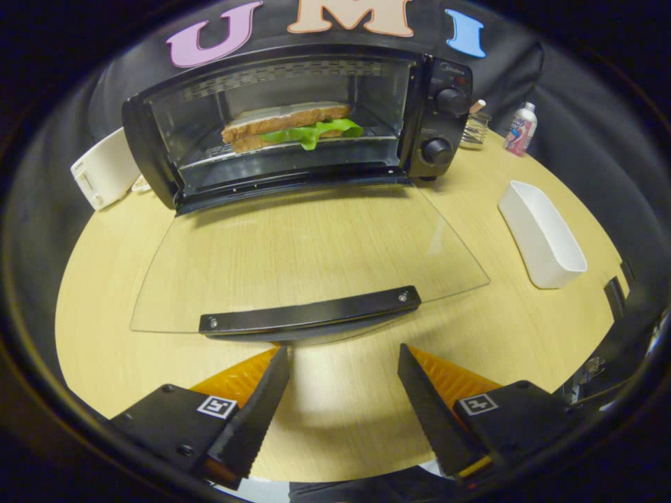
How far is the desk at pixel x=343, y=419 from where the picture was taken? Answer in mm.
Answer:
118 mm.
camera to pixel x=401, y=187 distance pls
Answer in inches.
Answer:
10.5 in.
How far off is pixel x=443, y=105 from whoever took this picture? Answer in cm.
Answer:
15.5 cm.
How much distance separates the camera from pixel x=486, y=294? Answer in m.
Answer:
0.176 m.
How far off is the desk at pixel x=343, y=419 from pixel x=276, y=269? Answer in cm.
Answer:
15.0 cm.
